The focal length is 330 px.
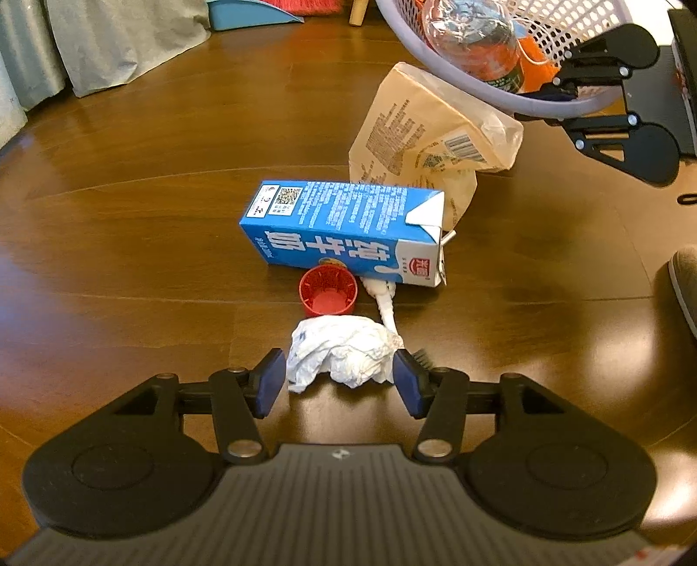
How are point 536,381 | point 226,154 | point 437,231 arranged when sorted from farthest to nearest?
point 226,154, point 536,381, point 437,231

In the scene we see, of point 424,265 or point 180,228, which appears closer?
point 424,265

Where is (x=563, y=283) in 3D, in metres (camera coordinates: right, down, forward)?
(0.188, 0.008, 0.229)

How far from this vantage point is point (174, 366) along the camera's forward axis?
0.629 feet

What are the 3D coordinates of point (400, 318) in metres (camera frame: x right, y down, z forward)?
(0.039, 0.030, 0.214)

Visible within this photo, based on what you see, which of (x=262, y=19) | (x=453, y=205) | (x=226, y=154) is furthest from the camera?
(x=262, y=19)

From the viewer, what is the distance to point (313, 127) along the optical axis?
33.1 centimetres

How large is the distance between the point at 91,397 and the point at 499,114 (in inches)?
13.69

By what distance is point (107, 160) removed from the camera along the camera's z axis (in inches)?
12.54

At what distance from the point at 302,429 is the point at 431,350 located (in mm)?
95

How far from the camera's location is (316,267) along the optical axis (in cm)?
20.1

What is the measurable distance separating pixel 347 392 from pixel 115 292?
20.0cm

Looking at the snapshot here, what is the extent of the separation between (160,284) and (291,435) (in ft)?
0.49

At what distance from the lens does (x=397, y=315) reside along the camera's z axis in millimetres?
215

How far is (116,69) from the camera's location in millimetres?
441

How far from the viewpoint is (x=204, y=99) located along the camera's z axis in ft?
1.26

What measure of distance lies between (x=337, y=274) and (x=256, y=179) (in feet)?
0.47

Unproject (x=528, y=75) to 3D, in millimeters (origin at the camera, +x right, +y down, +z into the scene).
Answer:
(163, -173, 210)

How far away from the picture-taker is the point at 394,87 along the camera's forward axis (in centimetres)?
16.4

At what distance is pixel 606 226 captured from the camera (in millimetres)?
267

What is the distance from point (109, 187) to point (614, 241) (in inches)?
21.94

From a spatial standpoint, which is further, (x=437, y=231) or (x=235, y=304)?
(x=235, y=304)

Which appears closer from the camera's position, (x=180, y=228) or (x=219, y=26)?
(x=180, y=228)
